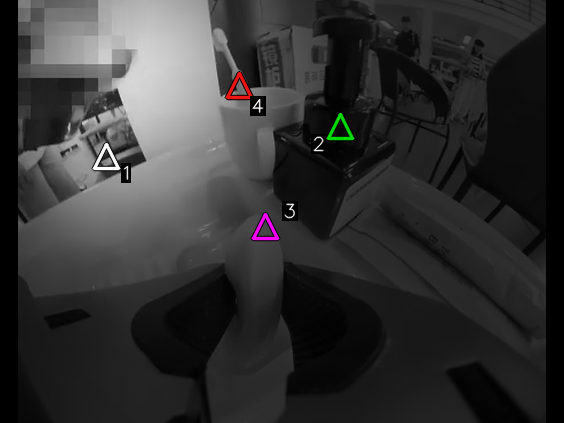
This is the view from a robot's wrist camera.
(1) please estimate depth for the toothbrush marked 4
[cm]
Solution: 13.3 cm.
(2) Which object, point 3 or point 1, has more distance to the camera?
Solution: Point 1.
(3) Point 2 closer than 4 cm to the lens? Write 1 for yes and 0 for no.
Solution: 0
